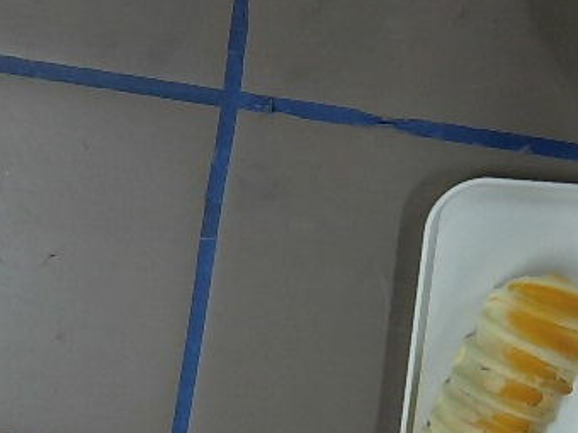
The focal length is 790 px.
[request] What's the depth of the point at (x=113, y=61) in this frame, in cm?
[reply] 45.9
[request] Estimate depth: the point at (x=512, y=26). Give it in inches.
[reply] 18.3
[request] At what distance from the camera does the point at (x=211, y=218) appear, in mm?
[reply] 476
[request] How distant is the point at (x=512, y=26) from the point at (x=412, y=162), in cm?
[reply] 9.4
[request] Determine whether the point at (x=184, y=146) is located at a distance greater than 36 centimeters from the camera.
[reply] Yes
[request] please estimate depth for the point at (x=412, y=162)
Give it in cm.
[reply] 47.4
